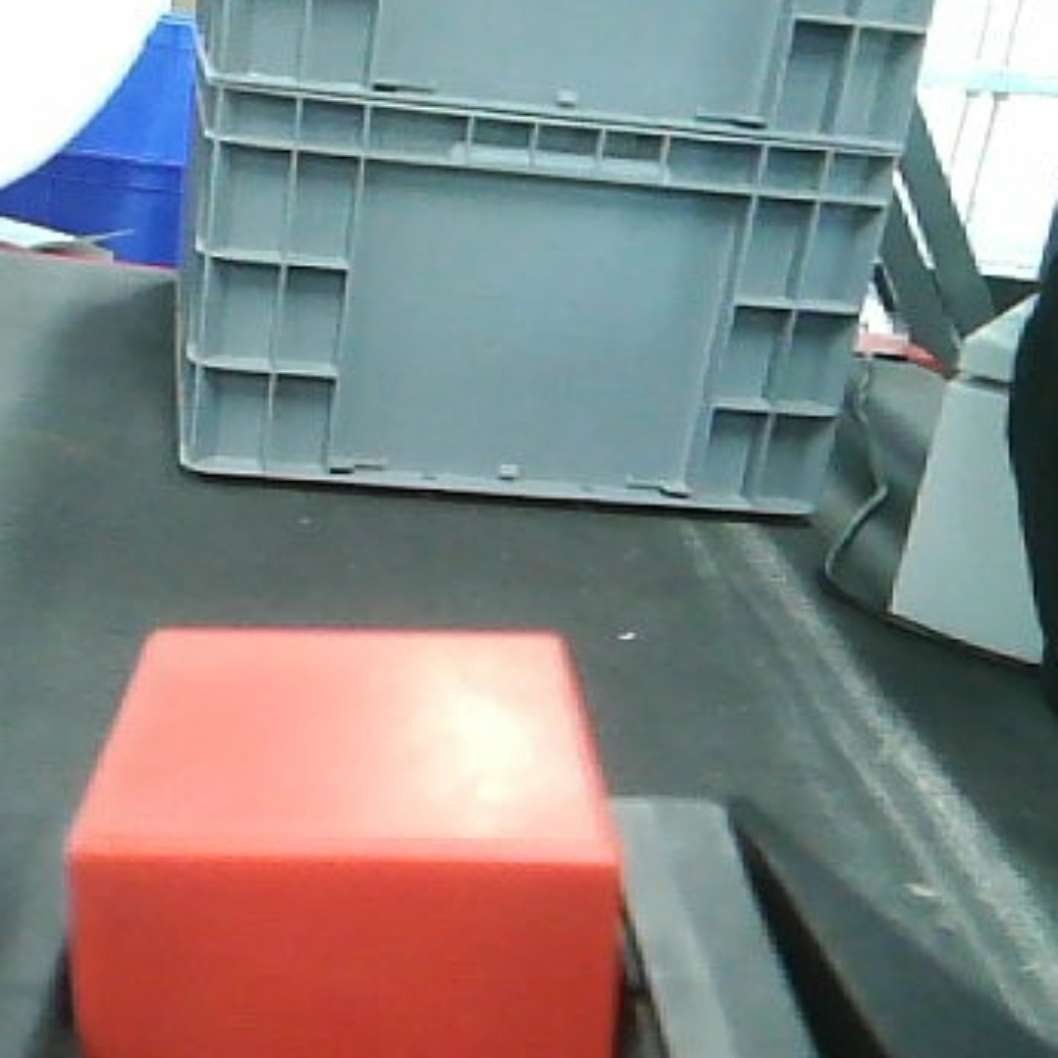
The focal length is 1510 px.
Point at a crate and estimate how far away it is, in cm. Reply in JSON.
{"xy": [548, 178], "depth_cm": 85.7}
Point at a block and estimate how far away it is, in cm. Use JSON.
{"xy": [344, 885], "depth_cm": 8.6}
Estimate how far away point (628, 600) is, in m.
0.794
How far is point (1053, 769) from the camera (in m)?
0.649
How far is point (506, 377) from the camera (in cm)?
89.3
